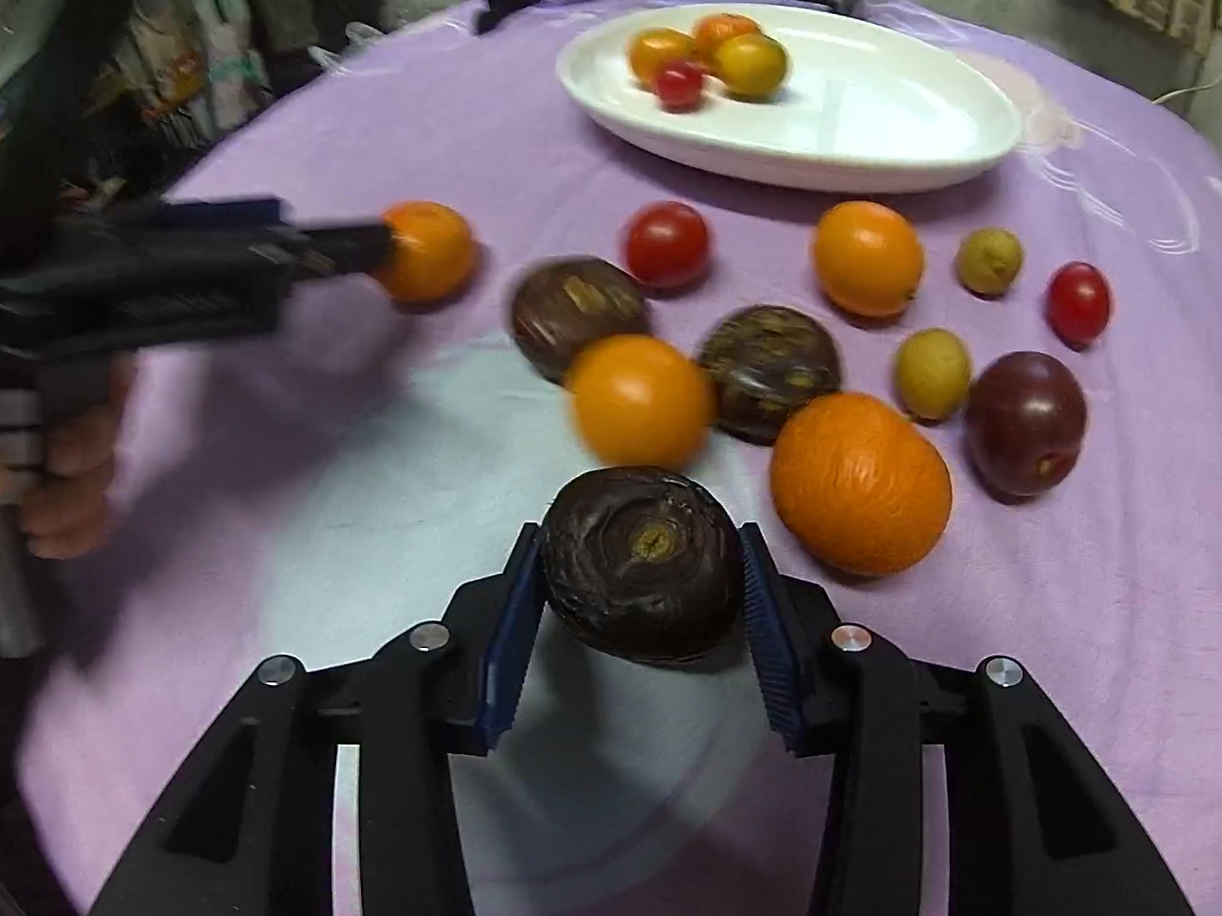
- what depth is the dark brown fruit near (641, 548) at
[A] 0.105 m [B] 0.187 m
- A
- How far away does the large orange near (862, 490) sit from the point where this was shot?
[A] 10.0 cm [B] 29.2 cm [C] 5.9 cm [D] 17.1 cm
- A
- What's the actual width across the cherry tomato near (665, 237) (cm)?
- 2.7 cm
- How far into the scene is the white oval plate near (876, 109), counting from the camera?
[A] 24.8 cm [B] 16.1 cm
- A
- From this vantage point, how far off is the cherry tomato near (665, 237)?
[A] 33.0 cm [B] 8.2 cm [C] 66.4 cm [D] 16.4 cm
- D
